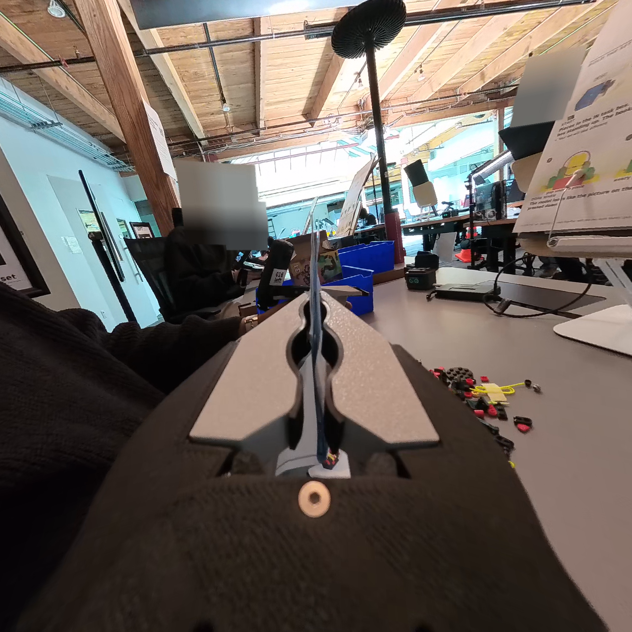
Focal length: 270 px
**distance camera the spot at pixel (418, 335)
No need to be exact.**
It's roughly 49 centimeters from the lens.

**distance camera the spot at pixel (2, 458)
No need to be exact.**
It's roughly 18 centimeters from the lens.

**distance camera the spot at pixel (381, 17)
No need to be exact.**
It's roughly 136 centimeters from the lens.

